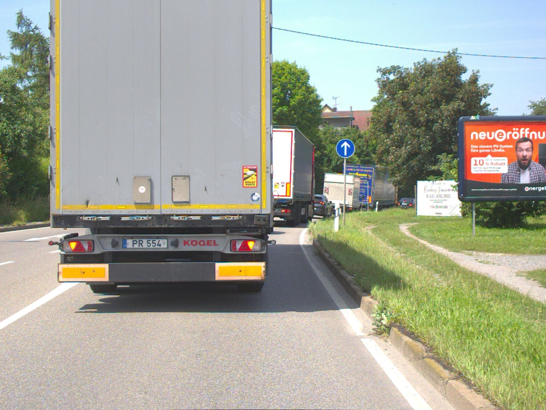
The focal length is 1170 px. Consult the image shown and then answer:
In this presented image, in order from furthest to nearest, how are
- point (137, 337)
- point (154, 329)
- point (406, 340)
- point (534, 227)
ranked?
point (534, 227) → point (154, 329) → point (137, 337) → point (406, 340)

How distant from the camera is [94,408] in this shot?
7824 mm

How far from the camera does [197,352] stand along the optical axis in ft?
34.2

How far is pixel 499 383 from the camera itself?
749 centimetres

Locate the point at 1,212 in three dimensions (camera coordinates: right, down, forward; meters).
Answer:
(-9.15, 0.25, 39.34)

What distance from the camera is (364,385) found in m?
8.81

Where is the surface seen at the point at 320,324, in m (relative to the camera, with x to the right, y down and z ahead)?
(0.51, 1.28, 12.57)

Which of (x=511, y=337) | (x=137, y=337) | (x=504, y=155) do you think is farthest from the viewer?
(x=504, y=155)

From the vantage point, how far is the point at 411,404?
8.19 metres

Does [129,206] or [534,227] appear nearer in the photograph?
[129,206]

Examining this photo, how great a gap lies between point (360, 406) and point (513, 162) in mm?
32337

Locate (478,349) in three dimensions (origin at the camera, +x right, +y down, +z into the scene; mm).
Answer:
(1588, 1106, 9049)

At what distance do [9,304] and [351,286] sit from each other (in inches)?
201

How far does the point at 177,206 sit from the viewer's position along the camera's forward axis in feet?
43.1

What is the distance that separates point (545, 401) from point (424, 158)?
183 feet

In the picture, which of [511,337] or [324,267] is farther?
[324,267]

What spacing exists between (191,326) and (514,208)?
112ft

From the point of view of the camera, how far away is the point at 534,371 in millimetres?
7996

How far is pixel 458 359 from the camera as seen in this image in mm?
8786

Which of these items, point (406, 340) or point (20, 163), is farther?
point (20, 163)

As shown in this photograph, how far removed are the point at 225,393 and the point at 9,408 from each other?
1.59 metres

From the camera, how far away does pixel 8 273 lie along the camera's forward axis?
762 inches

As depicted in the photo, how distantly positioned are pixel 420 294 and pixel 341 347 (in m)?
3.38
